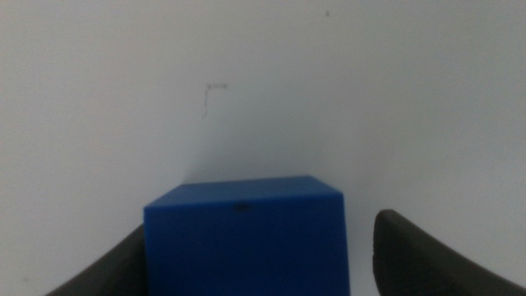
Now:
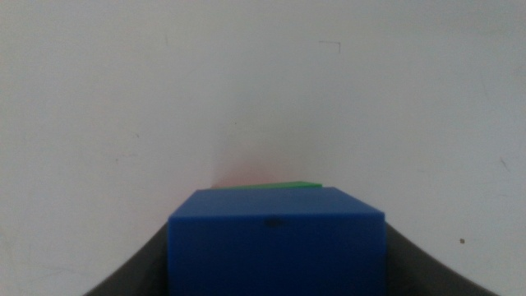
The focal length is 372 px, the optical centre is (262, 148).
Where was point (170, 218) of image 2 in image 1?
on the gripper
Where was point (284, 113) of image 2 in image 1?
out of view
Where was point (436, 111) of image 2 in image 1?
out of view
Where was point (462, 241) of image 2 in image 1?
out of view
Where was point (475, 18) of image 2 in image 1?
out of view
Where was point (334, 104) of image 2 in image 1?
out of view
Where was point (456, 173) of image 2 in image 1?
out of view
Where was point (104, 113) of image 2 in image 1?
out of view
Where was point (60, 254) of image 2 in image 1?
out of view
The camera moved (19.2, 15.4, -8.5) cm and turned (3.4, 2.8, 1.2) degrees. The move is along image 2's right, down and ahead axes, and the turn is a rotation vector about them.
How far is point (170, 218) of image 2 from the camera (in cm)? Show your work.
Same point in image 1: it moves with the camera, so can't triangulate
Depth ≈ 9.7 cm
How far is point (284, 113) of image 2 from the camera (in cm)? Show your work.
Same point in image 1: out of view, so can't triangulate
Depth ≈ 25.0 cm
